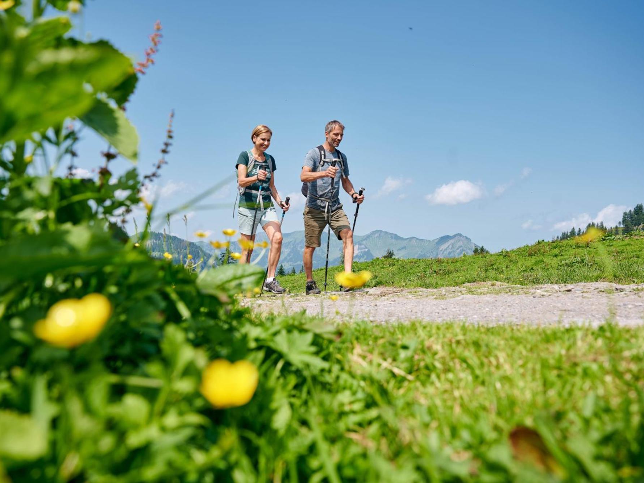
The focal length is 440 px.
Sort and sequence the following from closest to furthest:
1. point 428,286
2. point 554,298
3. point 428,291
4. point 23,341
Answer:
1. point 23,341
2. point 554,298
3. point 428,291
4. point 428,286

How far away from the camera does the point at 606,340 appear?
232cm

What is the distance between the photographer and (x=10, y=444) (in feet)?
3.30

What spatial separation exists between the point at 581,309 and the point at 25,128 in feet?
15.6

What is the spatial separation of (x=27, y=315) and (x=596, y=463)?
1.77m

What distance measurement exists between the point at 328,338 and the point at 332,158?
6.61 m

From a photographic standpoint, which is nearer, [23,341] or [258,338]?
[23,341]

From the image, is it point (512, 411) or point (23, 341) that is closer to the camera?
point (23, 341)

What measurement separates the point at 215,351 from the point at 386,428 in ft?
2.51

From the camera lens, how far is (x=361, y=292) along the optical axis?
809 centimetres

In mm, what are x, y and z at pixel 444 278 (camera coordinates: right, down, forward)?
(3894, 1191, 14078)

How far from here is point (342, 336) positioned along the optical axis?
2.54m

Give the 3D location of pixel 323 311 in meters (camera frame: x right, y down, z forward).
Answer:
(0.02, 0.74, 4.68)

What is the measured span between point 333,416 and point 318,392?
205 millimetres

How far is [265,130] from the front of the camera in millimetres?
8281

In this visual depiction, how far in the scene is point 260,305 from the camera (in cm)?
535

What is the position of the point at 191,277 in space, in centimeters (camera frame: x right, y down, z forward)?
(-61, 17, 204)

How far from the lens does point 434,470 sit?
52.3 inches

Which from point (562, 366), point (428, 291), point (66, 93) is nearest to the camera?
point (66, 93)

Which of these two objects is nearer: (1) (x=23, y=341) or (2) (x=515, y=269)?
(1) (x=23, y=341)

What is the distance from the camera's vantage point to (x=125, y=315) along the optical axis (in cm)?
159

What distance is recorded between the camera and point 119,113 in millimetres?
1638

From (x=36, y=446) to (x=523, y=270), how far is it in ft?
50.0
